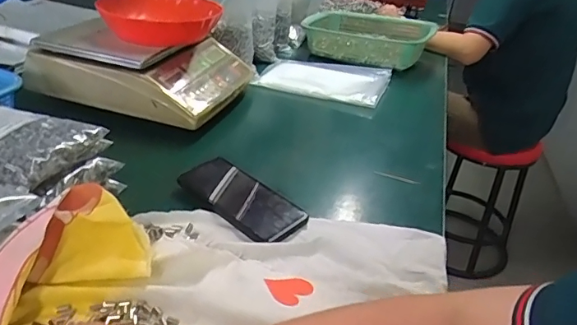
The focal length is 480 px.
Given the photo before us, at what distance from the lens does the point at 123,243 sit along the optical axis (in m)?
0.446

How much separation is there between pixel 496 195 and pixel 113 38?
1454 mm

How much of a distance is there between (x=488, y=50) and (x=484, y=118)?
10.50 inches

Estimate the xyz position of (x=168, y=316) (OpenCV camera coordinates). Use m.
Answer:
(-0.108, 0.137, 0.423)

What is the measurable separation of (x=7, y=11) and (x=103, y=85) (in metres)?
0.688

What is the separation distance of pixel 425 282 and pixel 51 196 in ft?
1.283

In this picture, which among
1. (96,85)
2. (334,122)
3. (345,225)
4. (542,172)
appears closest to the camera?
(345,225)

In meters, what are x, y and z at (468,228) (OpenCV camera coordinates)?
(0.667, 0.243, 1.838)

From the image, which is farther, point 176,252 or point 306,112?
point 306,112

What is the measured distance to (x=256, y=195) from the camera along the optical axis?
1.902ft

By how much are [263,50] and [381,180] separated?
1.665 ft

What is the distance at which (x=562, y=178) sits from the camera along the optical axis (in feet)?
5.859

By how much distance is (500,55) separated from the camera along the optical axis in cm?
128.0

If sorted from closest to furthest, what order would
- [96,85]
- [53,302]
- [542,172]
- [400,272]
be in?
[53,302] < [400,272] < [96,85] < [542,172]

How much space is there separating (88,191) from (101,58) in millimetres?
327

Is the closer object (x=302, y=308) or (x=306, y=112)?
(x=302, y=308)

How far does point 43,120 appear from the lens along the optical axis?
51.3 cm

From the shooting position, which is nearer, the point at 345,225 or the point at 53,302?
the point at 53,302

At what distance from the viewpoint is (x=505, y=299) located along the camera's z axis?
325 mm

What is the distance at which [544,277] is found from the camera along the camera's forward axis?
6.415ft

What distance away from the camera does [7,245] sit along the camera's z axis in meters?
0.378

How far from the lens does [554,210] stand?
1.863m

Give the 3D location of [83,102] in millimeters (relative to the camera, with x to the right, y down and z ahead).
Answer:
(-330, -96, 738)
